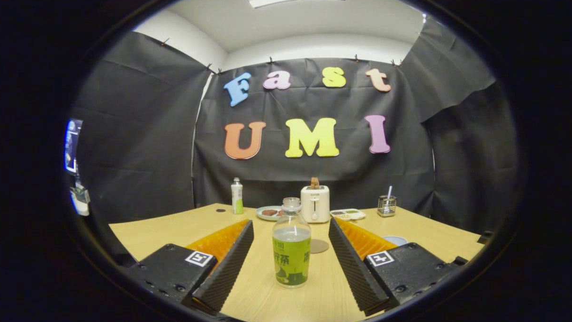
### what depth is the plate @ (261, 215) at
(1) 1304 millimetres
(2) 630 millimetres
(2)

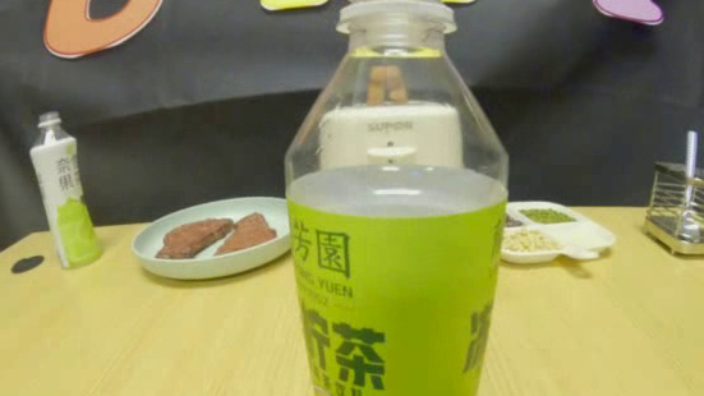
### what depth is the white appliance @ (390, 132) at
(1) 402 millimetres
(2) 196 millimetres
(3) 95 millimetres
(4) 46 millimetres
(3)

